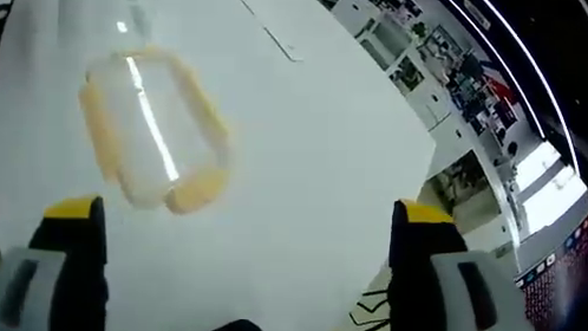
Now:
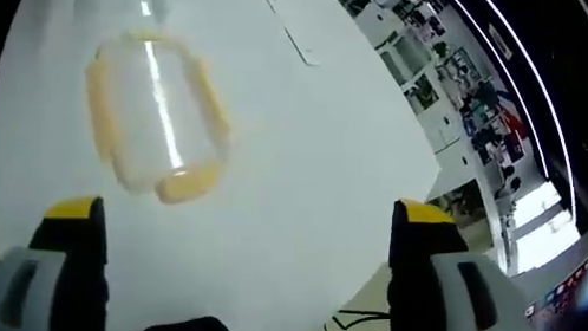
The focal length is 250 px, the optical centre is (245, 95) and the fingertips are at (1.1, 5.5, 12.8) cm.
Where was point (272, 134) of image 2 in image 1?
[269, 134]
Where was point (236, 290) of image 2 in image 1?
[259, 290]
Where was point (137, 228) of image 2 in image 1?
[151, 242]
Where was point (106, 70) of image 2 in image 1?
[99, 91]
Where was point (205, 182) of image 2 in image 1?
[211, 191]
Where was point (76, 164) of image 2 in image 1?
[79, 183]
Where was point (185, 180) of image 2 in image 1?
[192, 189]
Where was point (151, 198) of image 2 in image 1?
[161, 210]
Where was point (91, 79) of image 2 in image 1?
[85, 102]
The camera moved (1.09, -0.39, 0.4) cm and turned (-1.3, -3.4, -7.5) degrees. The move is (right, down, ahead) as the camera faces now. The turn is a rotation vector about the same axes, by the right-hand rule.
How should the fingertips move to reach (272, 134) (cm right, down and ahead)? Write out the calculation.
Match in image 1: (269, 134)
Lens distortion: small
Corrected for the turn = (269, 134) rotated by (1.3, 3.4, 7.5) degrees = (279, 132)
Parallax in x = 279 - 272 = 7 px, too small to triangulate
Estimated depth ~ 37.1 cm
Right of the camera = (x - centre x) * depth / focal length = (272 - 245) * 37.1 / 250 = 4.0 cm
Down from the camera = (y - centre y) * depth / focal length = (134 - 95) * 37.1 / 250 = 5.8 cm
Offset = (right, down, depth) - fingertips = (4.0, 5.8, 37.1) - (1.1, 5.5, 12.8) = (2.9, 0.3, 24.3) cm
If I closed now, would that point be between the fingertips? no
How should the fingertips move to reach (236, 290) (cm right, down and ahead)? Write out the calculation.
Match in image 1: (259, 290)
Lens distortion: noticeable, but triangulation still works here
Corrected for the turn = (259, 290) rotated by (1.3, 3.4, 7.5) degrees = (249, 283)
Parallax in x = 249 - 236 = 13 px
Pixels from centre = 249 - 245 = 4 px
Depth = (focal length * move right - pixels from centre * move ahead) / parallax = (250 * 1.09 - 4 * 0.4) / 13 = (272.5 - 1.6) / 13 = 270.9 / 13 = 20.8 cm
Right of the camera ~ -0.9 cm
Down from the camera ~ 20.9 cm
Offset = (right, down, depth) - fingertips = (-0.9, 20.9, 20.8) - (1.1, 5.5, 12.8) = (-2.0, 15.4, 8.0) cm
If I closed now, would that point be between the fingertips? no
